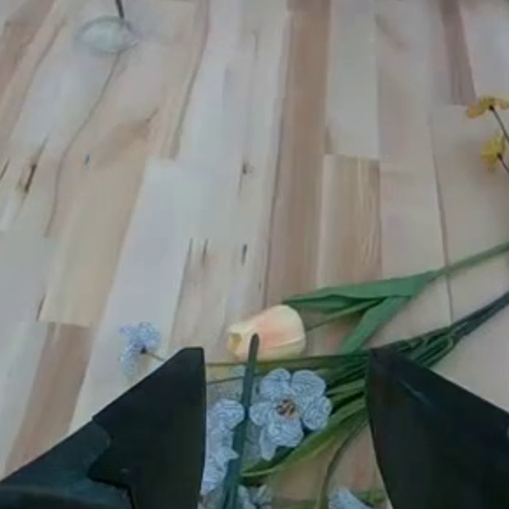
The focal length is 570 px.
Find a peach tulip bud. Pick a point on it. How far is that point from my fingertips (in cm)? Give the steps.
Where the fingertips would meet: at (287, 377), depth ≈ 11.0 cm
Peach tulip bud: at (273, 324), depth ≈ 32.5 cm
Ahead = object depth − fingertip depth = 32.5 − 11.0 = 21.5 cm
Right of the fingertips ≈ 1.2 cm
Down from the fingertips ≈ 0.7 cm
Total distance = √(ahead² + right² + down²) = √(21.5² + 1.2² + 0.7²) = 21.5 cm
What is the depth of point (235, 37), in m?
0.524
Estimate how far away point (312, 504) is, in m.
0.298
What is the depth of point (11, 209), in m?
0.397
